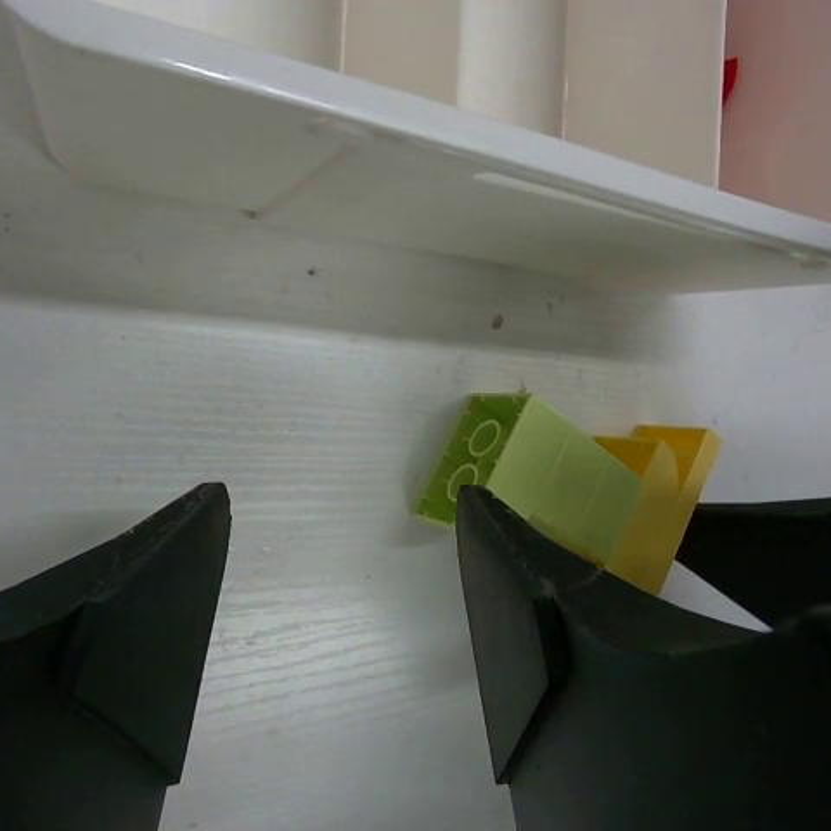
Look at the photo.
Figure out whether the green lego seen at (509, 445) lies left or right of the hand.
right
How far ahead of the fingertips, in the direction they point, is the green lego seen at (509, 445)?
40 mm
